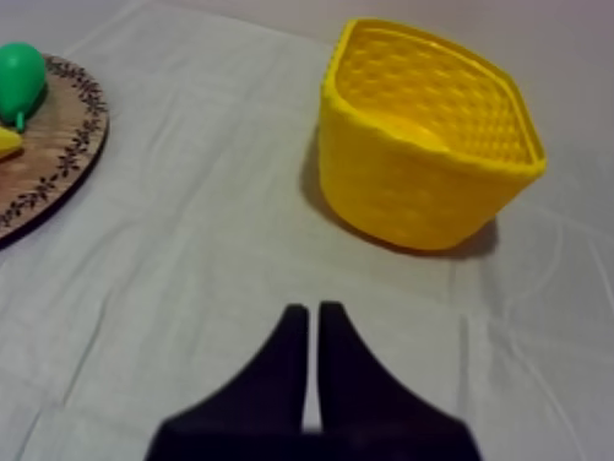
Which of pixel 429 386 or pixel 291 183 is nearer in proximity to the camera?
pixel 429 386

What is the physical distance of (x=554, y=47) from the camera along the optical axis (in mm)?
549

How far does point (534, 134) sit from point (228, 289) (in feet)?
0.897

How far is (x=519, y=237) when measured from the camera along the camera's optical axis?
1.397 ft

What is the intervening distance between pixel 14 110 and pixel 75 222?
0.146 m

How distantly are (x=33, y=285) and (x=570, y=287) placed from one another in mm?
443

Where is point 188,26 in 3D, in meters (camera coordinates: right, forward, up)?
(-0.156, 0.562, 0.263)

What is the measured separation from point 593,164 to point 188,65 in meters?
0.548

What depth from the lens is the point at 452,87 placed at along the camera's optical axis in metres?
0.470

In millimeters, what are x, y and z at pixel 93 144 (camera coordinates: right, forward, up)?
(-179, 366, 72)

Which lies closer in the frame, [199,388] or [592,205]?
[199,388]

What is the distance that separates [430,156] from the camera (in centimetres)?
29.8

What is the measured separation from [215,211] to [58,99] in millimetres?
208

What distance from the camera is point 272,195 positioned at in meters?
0.387

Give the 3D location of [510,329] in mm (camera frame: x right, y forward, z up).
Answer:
(160, 346, -78)

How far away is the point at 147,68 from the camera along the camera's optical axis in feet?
1.566

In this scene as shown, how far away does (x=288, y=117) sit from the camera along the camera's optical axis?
469 millimetres

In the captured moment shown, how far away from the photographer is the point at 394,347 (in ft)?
1.027

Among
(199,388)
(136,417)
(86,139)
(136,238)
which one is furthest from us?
(86,139)

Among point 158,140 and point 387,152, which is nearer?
point 387,152

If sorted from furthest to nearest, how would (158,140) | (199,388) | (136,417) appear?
(158,140), (199,388), (136,417)

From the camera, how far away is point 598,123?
0.597m

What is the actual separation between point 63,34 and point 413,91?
0.427 m
